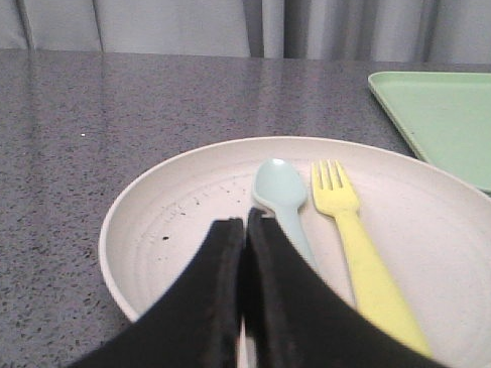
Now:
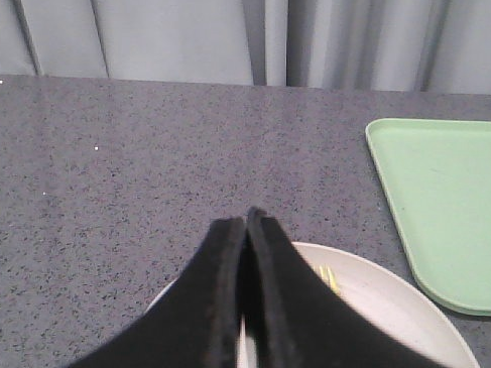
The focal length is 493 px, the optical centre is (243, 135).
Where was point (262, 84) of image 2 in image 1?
[259, 56]
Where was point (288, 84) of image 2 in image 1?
[286, 56]
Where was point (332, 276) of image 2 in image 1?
[342, 171]
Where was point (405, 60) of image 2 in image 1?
[404, 31]
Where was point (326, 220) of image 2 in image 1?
hidden
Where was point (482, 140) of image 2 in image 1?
[489, 89]
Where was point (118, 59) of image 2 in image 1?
[113, 33]
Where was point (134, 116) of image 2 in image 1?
[128, 76]
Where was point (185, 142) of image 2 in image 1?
[180, 92]
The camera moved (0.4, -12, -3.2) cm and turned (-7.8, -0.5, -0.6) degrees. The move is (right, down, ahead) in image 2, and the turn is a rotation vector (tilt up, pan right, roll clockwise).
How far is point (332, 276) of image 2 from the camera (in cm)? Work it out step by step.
Same point in image 1: (342, 171)
Lens distortion: small
Corrected for the turn = (342, 171) rotated by (7.8, 0.5, 0.6) degrees = (346, 105)
Parallax in y = 105 - 276 = -171 px
Pixels from centre = 105 - 135 = -30 px
Depth = (focal length × move down - pixels from centre × move ahead) / parallax = (493 × (-12) - (-30) × (-3.2)) / (-171) = (-5916 - 96) / (-171) = -6012 / (-171) = 35.2 cm
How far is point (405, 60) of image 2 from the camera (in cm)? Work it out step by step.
Same point in image 1: (404, 31)
Lens distortion: small
Corrected for the turn = (404, 31) rotated by (7.8, 0.5, 0.6) degrees = (417, -40)
Parallax in y = -40 - 60 = -100 px
Pixels from centre = -40 - 135 = -175 px
Depth = (focal length × move down - pixels from centre × move ahead) / parallax = (493 × (-12) - (-175) × (-3.2)) / (-100) = (-5916 - 560) / (-100) = -6476 / (-100) = 64.8 cm
